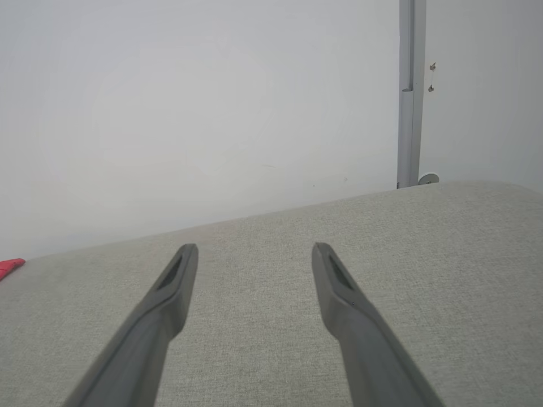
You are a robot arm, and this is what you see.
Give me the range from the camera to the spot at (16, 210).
58.8 centimetres
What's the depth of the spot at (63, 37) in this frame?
43.6 centimetres
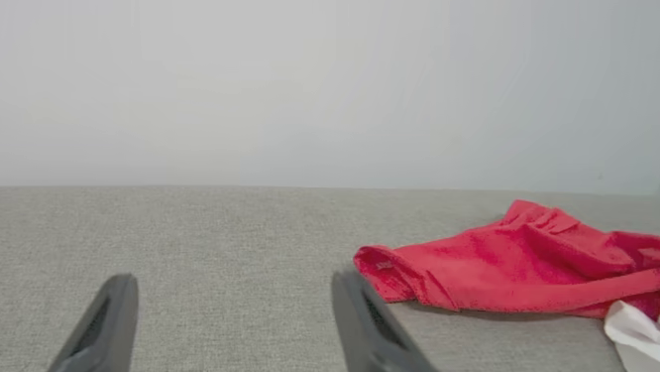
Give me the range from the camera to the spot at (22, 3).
48.4 centimetres
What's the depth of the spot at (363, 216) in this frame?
42.8 centimetres
